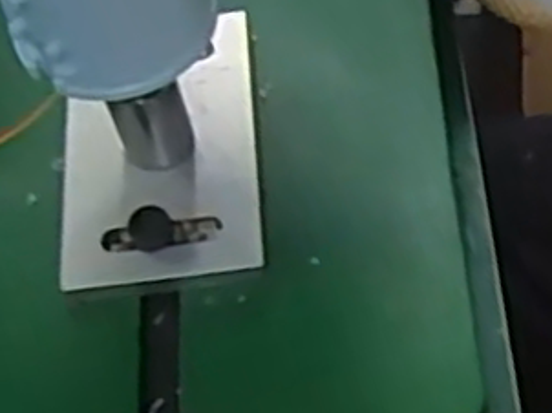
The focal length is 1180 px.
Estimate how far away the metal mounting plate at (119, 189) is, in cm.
37.0
